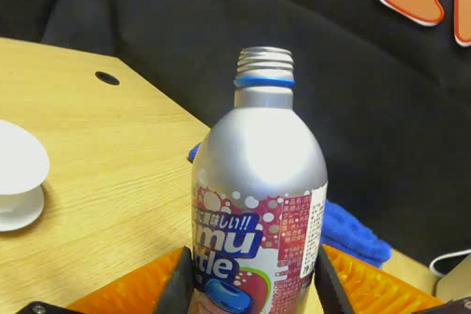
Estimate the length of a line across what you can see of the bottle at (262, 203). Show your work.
Real span ~ 5.2 cm
Endpoints: (193, 203), (324, 203)
Span in the image = 324 - 193 = 131 px
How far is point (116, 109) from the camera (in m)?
0.46
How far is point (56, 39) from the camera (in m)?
0.60
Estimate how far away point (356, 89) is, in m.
0.42
